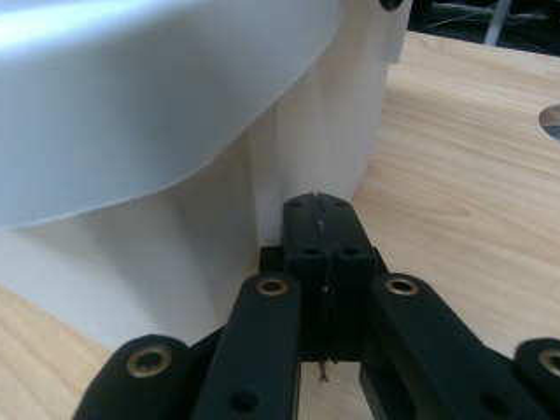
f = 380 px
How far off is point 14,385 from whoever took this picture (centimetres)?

14.3 cm

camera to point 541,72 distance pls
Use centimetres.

27.1 cm

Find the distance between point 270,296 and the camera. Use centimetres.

7.0 cm

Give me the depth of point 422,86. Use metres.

0.267 m

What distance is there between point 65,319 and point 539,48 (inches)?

71.1 in

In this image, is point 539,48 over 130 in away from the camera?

No

